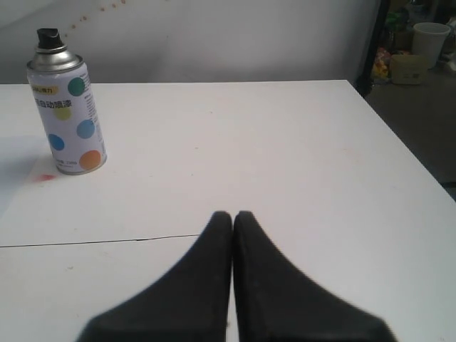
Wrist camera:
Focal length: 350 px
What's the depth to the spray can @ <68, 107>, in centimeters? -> ~38.8 centimeters
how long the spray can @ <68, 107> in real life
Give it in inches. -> ~6.7 inches
